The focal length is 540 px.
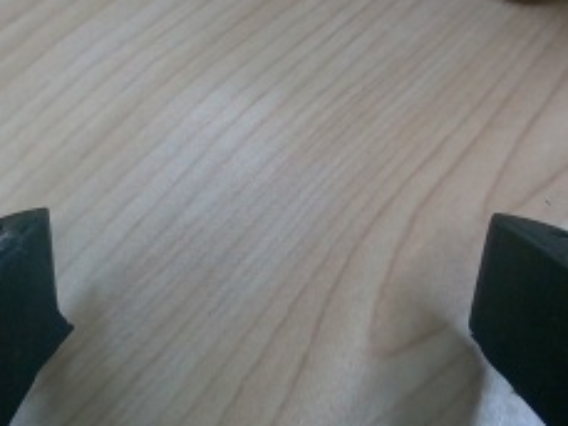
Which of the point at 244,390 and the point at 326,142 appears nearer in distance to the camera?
the point at 244,390

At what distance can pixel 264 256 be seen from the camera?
111 millimetres

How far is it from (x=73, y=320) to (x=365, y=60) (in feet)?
0.309

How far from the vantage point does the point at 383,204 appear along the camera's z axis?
0.120 meters

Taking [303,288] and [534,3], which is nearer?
[303,288]

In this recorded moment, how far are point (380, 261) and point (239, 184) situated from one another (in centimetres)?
3.4

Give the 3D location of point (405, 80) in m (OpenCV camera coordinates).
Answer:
(0.029, -0.033, 0.138)

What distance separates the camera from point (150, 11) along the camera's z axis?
141 millimetres

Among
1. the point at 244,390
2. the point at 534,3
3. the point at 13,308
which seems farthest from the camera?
the point at 534,3

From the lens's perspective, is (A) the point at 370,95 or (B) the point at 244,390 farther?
(A) the point at 370,95

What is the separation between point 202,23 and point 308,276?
0.074 meters

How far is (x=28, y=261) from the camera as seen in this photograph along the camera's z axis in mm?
79

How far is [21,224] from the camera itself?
8.1 centimetres

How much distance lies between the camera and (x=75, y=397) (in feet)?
0.306

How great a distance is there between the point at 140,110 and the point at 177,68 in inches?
0.62

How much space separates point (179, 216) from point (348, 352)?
0.144ft

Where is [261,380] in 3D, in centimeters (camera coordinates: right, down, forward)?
(-0.4, 3.1, 9.9)

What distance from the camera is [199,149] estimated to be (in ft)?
0.400

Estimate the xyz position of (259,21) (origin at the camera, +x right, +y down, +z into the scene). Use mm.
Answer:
(-7, -51, 143)

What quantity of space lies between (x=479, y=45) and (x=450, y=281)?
0.068 meters

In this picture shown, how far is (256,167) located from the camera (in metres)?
0.121

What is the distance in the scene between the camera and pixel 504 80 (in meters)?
0.141

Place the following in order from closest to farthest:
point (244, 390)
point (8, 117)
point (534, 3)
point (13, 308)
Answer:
point (13, 308), point (244, 390), point (8, 117), point (534, 3)
